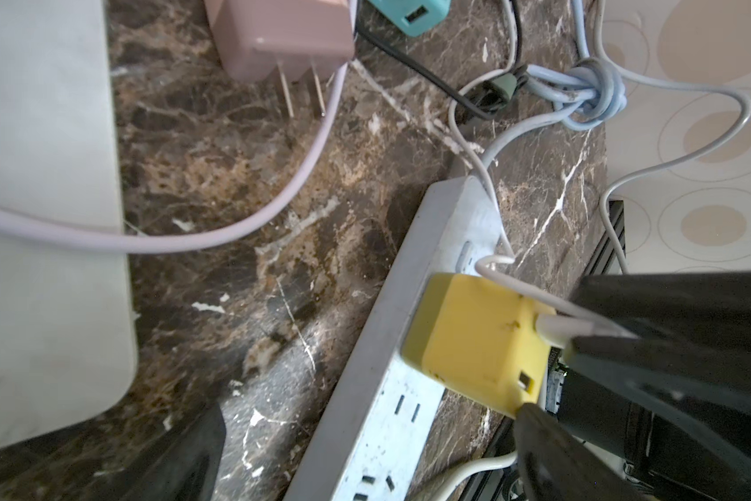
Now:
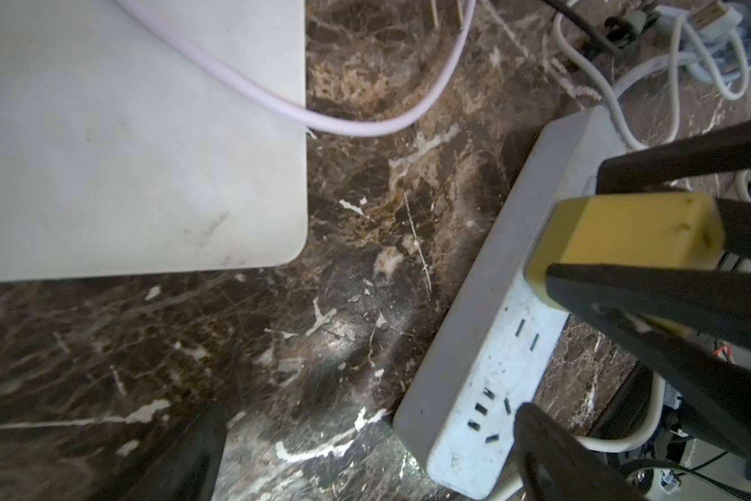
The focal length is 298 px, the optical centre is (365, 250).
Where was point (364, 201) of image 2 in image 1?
[225, 297]
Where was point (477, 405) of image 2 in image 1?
[355, 496]
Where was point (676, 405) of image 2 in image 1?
[555, 410]
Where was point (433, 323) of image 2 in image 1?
[320, 402]
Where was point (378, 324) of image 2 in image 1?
[253, 423]
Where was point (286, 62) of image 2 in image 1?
[85, 177]
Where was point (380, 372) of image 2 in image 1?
[258, 471]
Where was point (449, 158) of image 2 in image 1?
[328, 233]
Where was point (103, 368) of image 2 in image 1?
out of view
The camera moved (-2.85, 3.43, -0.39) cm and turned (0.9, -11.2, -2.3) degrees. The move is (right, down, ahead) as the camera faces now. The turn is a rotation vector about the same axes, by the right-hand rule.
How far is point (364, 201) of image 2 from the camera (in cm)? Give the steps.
Match in image 1: (225, 297)
Lens distortion: small
Corrected for the turn = (225, 297) rotated by (-0.9, 11.2, 2.3) degrees = (289, 294)
Shift in y = 294 - 201 = 93 px
Pixels from centre = 294 - 250 = 44 px
Depth = (focal length * move down - pixels from centre * move ahead) / shift = (298 * 3.43 - 44 * (-0.39)) / 93 = (1022.14 - (-17.16)) / 93 = 1039.3 / 93 = 11.2 cm
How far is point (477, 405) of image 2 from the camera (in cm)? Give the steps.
Match in image 1: (355, 496)
Lens distortion: small, but non-square pixels can throw off triangulation
Depth by eye: about 11.7 cm
